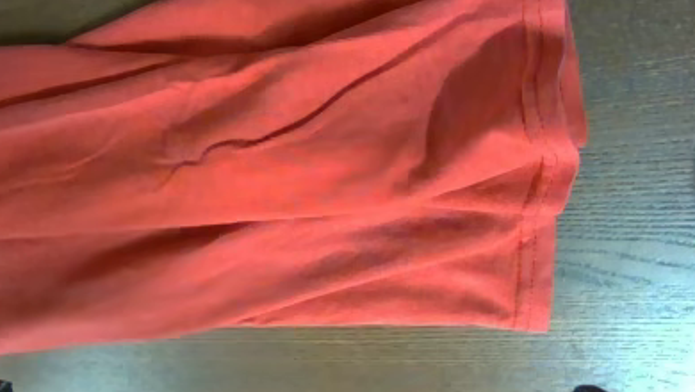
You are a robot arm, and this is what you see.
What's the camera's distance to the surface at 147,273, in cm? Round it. 29
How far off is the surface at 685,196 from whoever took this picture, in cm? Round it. 26
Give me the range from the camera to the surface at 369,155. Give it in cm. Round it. 24
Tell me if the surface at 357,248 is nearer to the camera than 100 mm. No
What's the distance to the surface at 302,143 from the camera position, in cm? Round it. 25
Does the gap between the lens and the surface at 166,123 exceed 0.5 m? No
